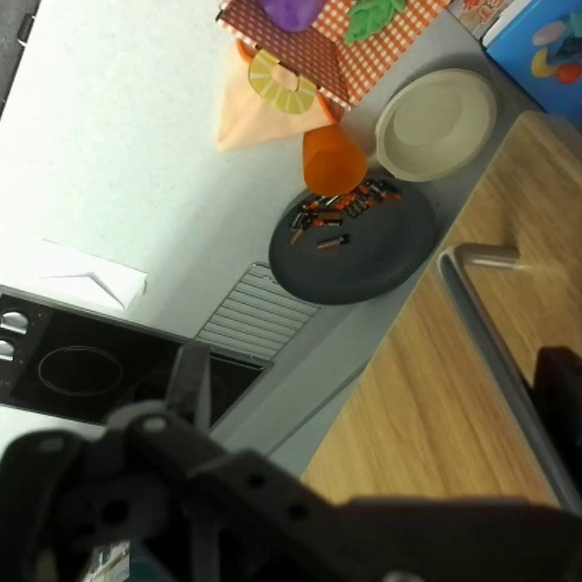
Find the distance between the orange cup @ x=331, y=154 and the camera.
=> 73 centimeters
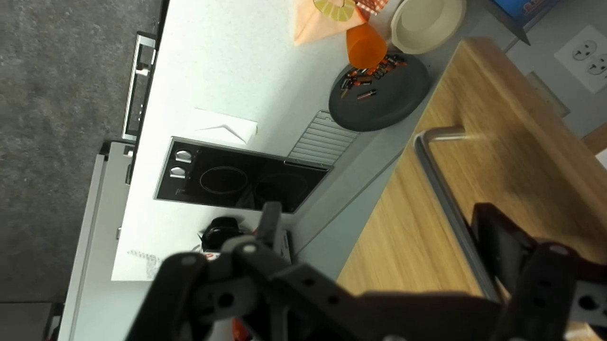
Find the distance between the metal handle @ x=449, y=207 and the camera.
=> 16 centimeters
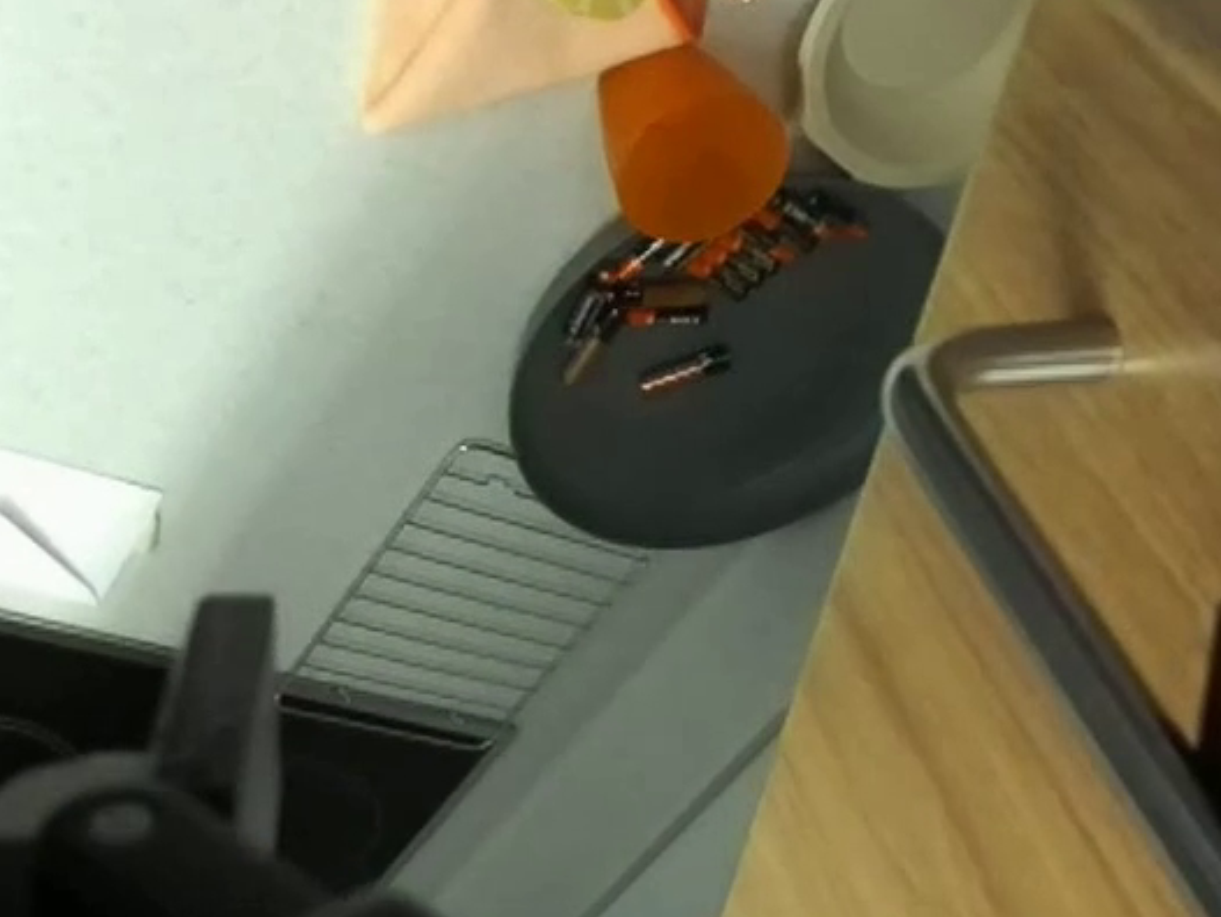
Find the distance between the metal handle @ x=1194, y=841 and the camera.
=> 15 centimeters
